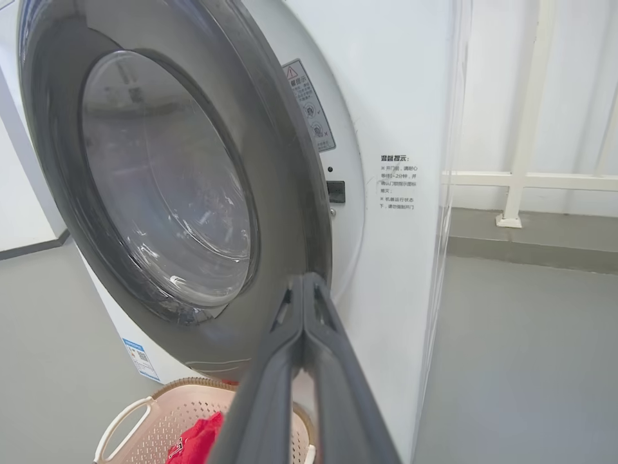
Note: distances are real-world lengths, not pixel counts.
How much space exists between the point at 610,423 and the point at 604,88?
0.744m

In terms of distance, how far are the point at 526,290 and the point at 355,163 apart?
743 millimetres

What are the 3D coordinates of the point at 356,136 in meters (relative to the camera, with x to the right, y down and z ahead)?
(0.039, -0.076, 0.253)

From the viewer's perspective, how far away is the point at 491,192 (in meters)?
0.942

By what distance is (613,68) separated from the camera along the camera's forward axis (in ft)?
2.420

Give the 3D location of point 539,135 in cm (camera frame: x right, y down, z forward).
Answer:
(61.6, -25.9, 85.3)

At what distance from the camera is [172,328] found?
0.431m

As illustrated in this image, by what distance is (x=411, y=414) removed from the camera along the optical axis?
0.362 m

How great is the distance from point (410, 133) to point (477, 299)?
0.675 metres

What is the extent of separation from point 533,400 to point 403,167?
1.817 feet

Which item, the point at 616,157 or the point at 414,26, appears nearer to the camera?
the point at 414,26

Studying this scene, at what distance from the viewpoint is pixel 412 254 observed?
0.276 meters

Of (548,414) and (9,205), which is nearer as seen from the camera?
(548,414)

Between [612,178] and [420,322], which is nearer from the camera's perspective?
[420,322]

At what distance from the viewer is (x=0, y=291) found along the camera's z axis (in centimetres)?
105.0

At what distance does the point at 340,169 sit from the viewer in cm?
28.6

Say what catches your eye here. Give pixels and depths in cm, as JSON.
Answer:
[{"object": "white railing", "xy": [524, 180], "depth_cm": 86.9}]

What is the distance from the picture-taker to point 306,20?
0.763 feet
